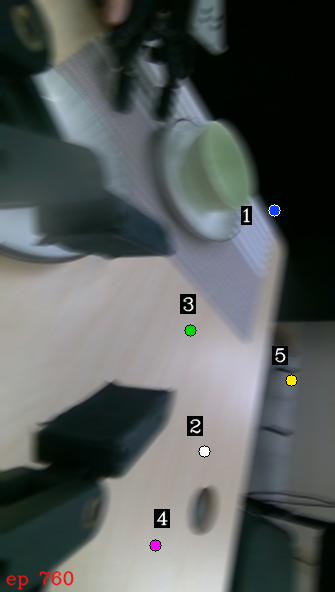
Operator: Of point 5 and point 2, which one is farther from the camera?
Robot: point 5
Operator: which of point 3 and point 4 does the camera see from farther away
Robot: point 3
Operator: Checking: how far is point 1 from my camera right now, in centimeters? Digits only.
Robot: 162.1
